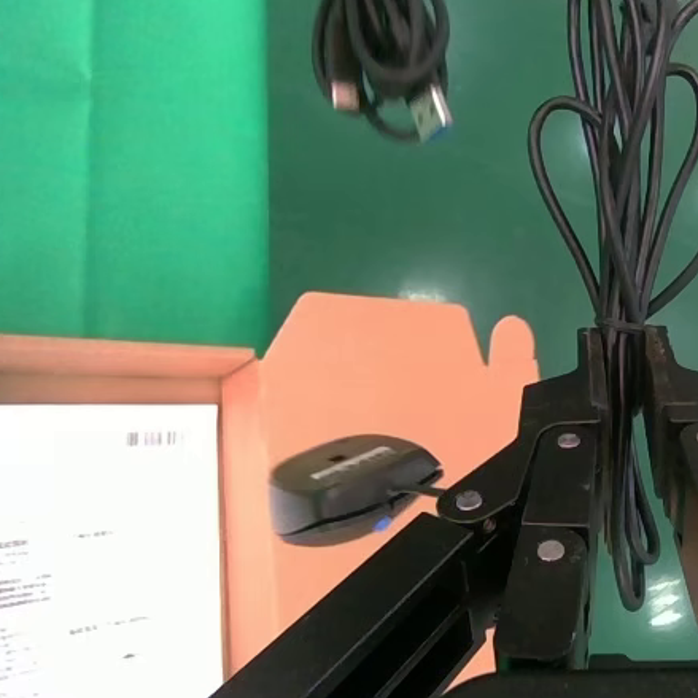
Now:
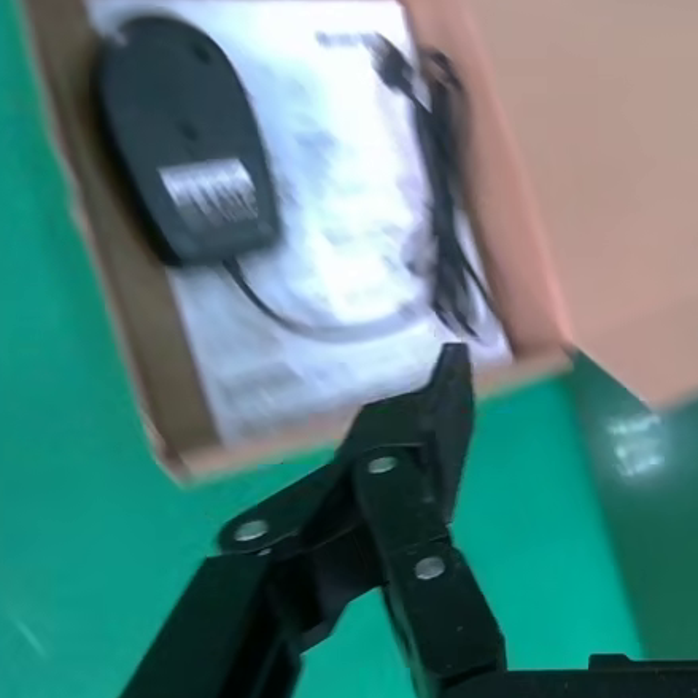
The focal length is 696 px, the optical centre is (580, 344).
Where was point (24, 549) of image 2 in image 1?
out of view
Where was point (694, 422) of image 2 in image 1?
out of view
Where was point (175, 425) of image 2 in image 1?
out of view
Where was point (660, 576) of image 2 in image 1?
out of view
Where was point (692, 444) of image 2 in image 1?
out of view
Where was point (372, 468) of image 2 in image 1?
on the gripper
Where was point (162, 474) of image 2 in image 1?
out of view
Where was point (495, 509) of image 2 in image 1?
out of view
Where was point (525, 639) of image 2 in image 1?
out of view
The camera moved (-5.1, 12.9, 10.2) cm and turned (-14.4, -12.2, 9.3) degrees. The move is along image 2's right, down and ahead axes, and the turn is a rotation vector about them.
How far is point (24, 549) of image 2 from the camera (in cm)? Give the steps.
Same point in image 1: out of view, so can't triangulate
Depth ≈ 25.7 cm
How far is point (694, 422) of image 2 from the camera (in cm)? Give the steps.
Same point in image 1: out of view, so can't triangulate
Depth ≈ 45.3 cm
